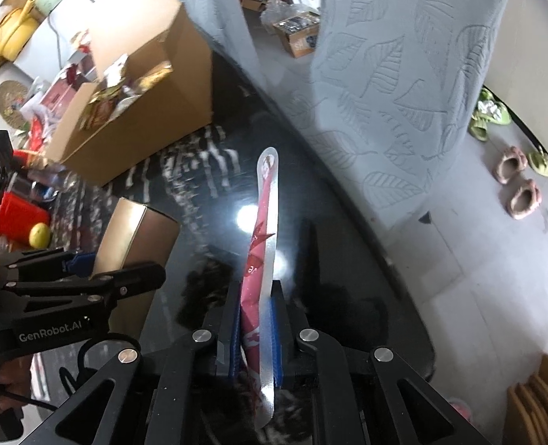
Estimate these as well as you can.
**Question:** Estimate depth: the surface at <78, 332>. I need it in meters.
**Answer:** 0.072 m

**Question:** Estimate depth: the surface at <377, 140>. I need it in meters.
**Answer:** 0.445 m

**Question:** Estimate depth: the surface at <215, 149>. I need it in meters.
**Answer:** 0.252 m

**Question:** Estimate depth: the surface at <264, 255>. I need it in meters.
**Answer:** 0.109 m

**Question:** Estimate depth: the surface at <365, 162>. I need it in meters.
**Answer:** 0.465 m

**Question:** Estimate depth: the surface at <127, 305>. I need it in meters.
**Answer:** 0.137 m

